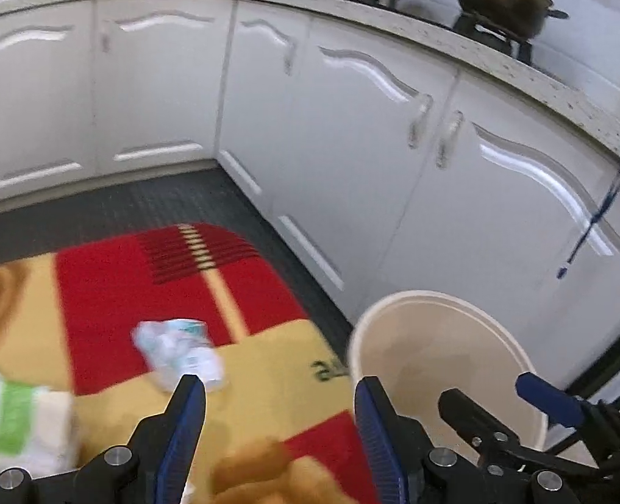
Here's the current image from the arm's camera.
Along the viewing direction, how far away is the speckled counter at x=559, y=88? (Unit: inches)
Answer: 15.3 inches
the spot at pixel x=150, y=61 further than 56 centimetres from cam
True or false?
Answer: true
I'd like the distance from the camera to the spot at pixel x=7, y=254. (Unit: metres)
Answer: 0.879 metres
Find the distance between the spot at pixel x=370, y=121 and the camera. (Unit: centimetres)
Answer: 73.6 centimetres
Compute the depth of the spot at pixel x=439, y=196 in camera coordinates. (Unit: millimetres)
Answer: 638 millimetres
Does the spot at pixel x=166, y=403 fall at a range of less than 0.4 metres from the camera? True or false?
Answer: true
